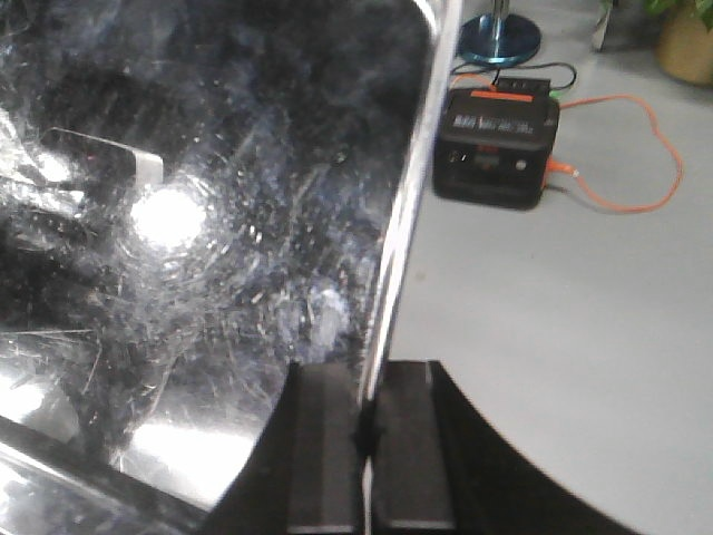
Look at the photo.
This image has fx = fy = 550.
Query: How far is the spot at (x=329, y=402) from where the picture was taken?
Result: approx. 0.100 m
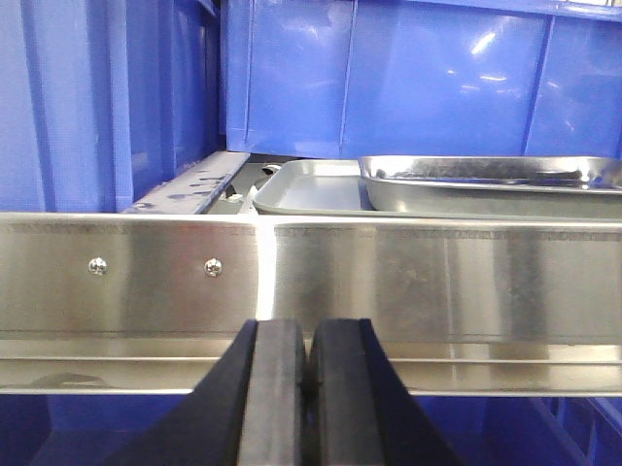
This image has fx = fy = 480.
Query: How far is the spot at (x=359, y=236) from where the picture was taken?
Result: approx. 0.231 m
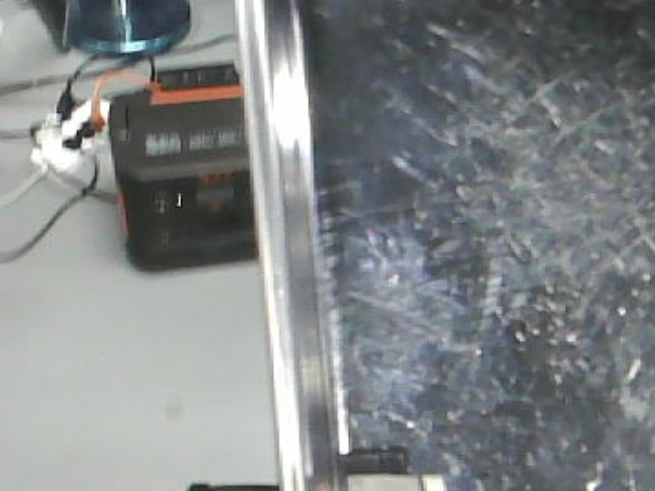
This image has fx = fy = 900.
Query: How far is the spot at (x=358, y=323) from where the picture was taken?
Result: approx. 0.184 m
